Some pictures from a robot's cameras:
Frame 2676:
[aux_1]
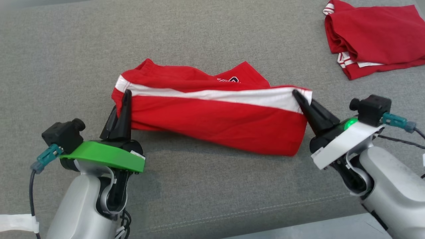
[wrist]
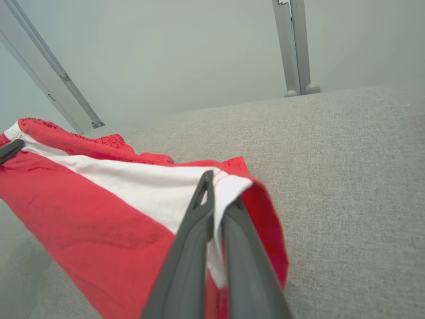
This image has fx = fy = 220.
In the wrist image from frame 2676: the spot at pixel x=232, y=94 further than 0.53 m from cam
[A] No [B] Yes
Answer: B
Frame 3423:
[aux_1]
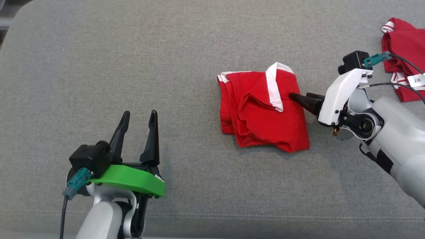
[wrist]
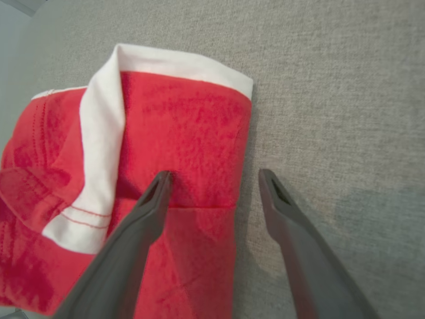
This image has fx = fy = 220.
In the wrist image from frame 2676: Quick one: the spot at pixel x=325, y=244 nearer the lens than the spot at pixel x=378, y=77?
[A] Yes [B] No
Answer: A
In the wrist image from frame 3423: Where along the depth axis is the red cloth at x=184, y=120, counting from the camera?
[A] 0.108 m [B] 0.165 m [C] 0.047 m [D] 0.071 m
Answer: A
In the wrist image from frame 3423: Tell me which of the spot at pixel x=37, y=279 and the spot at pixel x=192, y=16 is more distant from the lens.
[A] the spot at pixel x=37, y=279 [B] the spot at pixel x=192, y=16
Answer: B
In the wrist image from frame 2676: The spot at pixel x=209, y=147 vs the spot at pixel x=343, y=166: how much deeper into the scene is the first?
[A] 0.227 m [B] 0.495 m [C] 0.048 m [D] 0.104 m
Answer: D
